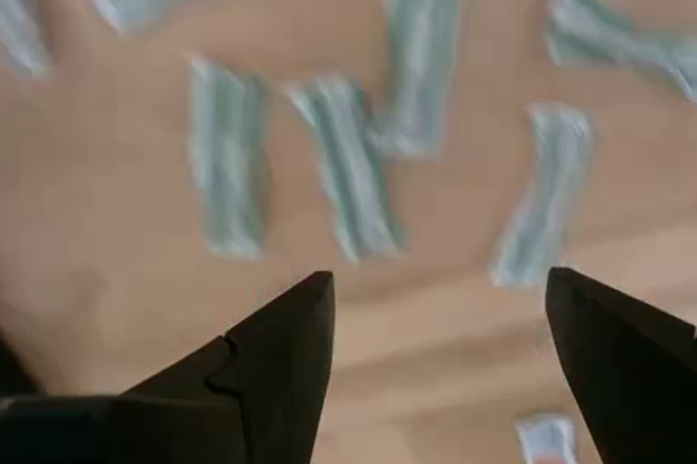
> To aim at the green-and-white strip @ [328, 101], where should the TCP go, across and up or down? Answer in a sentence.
Slide 4 centimeters to the left and 2 centimeters up.
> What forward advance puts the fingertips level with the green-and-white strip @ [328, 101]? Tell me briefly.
Around 11 centimeters forward.
